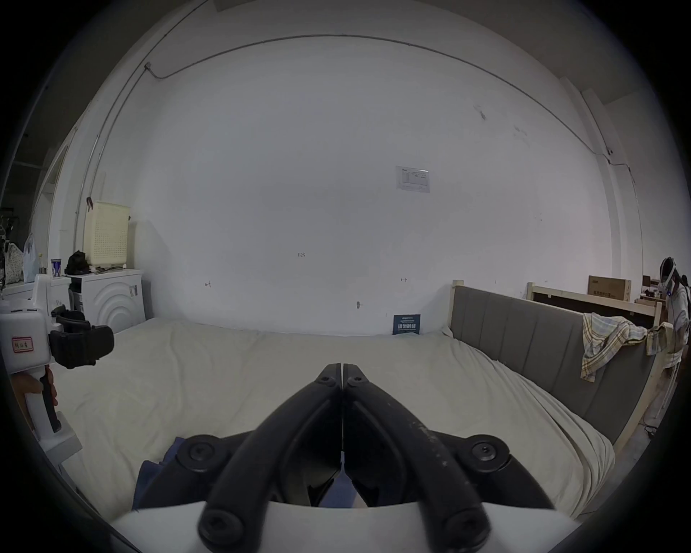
Along the viewing direction, how far away is the point at (x=396, y=165)?
1.14m
Along the viewing direction, how far away is the point at (x=237, y=157)?
1.09m
Along the viewing direction, how far away is the point at (x=209, y=291)?
1.14m
Along the viewing direction, how far away is the point at (x=328, y=244)?
1.16m
Along the viewing direction, how far away is the point at (x=284, y=410)?
0.06m
Along the viewing direction, how far away is the point at (x=353, y=228)?
1.16m
the depth at the point at (x=225, y=303)?
1.15m
how far apart the point at (x=353, y=228) and the point at (x=237, y=157)
0.93m
